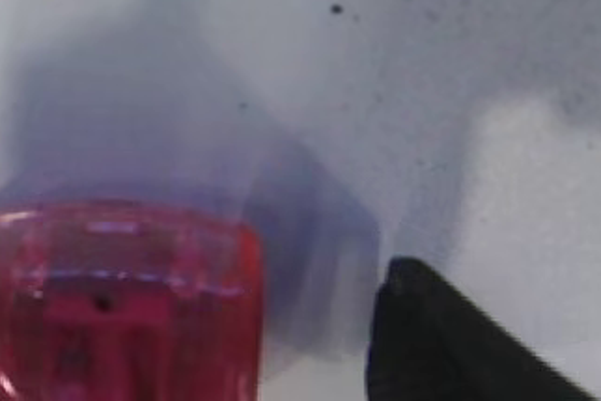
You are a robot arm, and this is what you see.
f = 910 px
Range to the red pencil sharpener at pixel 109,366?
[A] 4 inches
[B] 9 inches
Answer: [A] 4 inches
